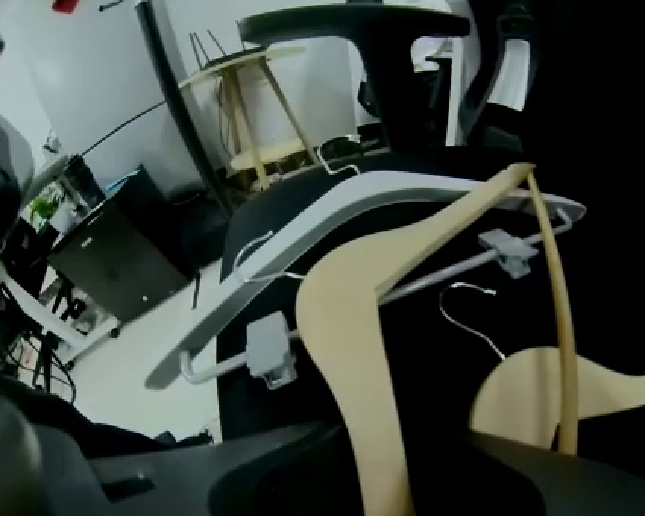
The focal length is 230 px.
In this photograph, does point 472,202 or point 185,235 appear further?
point 185,235

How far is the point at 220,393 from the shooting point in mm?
139

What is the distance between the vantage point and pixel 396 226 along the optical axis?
184 mm

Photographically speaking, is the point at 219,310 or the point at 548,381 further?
the point at 219,310

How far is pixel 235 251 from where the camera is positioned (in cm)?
23.1

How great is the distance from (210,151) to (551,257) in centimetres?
165.8

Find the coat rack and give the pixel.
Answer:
(154, 37)

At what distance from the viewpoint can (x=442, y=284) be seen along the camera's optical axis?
5.81 inches

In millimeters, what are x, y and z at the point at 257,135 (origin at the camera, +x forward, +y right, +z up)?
(1369, -409, 731)

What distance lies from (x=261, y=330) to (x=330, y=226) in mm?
98

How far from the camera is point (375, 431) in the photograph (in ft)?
0.253

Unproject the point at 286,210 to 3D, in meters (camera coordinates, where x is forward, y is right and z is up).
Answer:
(0.248, -0.038, 0.050)

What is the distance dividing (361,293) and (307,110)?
1606 mm

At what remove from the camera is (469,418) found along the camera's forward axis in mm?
82

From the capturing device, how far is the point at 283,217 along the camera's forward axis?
0.242 m

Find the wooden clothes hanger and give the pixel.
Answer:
(355, 375)

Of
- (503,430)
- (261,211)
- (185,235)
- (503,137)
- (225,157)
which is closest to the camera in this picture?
(503,430)

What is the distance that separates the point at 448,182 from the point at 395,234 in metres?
0.102

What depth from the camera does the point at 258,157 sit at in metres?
1.062
